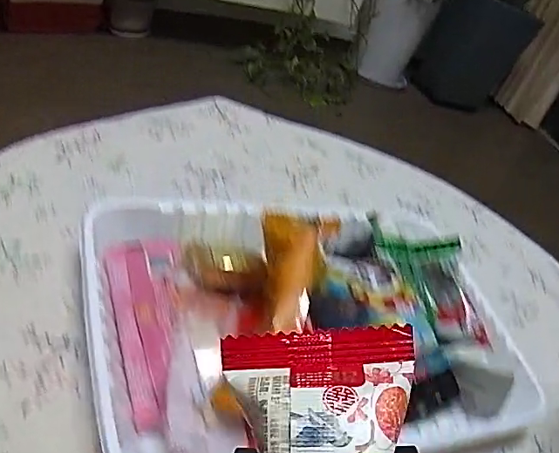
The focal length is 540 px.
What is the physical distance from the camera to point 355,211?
1.573 feet

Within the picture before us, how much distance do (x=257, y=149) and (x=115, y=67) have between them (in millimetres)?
1284

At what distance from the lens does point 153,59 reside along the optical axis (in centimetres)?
172.3

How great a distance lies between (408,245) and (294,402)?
0.879 ft

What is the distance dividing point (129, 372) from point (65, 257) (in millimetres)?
107

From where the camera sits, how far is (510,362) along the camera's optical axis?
1.129 feet

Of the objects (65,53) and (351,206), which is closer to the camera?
(351,206)

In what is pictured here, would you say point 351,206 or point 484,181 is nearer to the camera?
point 351,206

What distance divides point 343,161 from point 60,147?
0.900ft

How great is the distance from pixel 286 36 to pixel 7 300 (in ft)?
5.747

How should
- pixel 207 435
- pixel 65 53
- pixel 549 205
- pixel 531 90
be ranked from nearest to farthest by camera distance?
pixel 207 435, pixel 65 53, pixel 549 205, pixel 531 90

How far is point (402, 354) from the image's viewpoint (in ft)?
0.387

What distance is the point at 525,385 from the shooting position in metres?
0.328

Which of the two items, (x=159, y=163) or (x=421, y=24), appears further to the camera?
(x=421, y=24)

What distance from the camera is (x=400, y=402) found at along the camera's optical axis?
0.113 metres

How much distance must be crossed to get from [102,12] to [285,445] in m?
1.951

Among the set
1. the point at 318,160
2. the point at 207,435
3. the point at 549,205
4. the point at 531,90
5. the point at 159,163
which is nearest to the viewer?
the point at 207,435

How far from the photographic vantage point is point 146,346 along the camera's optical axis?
0.282m

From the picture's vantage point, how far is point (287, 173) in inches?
19.40

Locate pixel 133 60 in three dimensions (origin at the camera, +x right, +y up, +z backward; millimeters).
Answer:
(-480, 560, -1681)

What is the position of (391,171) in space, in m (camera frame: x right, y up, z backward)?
(0.117, 0.061, -0.565)

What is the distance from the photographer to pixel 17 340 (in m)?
0.277

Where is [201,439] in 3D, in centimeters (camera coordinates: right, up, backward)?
(-3.7, -9.6, -23.1)
